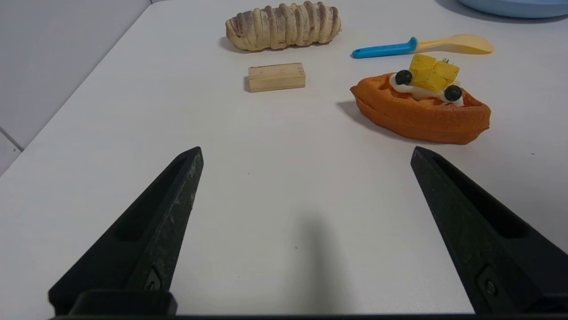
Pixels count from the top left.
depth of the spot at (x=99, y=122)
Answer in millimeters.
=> 286 mm
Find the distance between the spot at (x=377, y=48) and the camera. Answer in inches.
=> 13.5 in
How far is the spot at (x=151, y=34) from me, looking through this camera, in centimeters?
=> 42.9 cm
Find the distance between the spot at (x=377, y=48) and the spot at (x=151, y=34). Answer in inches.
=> 13.0 in
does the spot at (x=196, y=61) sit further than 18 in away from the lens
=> nope
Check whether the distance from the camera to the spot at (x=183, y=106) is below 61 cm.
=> yep
